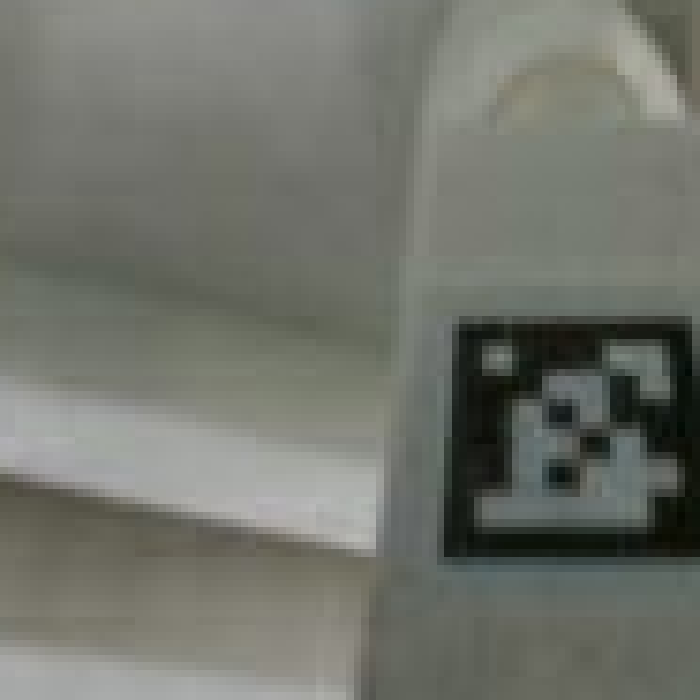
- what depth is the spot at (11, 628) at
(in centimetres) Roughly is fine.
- About 15 cm
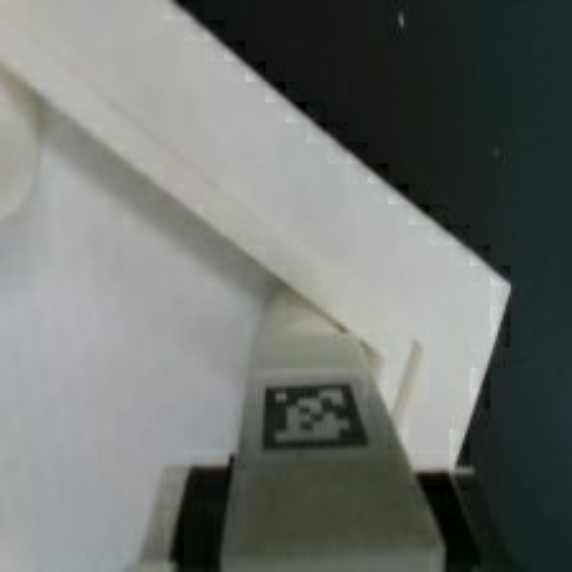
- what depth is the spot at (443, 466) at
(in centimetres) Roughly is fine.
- About 13 cm
